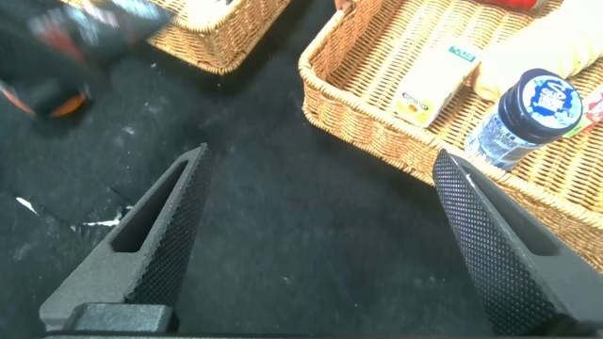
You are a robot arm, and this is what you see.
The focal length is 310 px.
> Work out how far the spot at (406, 200) is from the camera's viewpoint.
28.3 cm.
> Between the spot at (152, 71) and the spot at (326, 187), which is further from where the shot was taken?
The spot at (152, 71).
> Could you tell me how far apart the spot at (105, 260) and the spot at (563, 221) really are?
28.0 cm.
> Of the two, the spot at (563, 221) and the spot at (105, 260), which one is farther back?
The spot at (563, 221).
> Camera-to-spot at (383, 287) range?
25.6 cm.
> Could you estimate how far the spot at (569, 223) is from the camera?
21.9 cm.
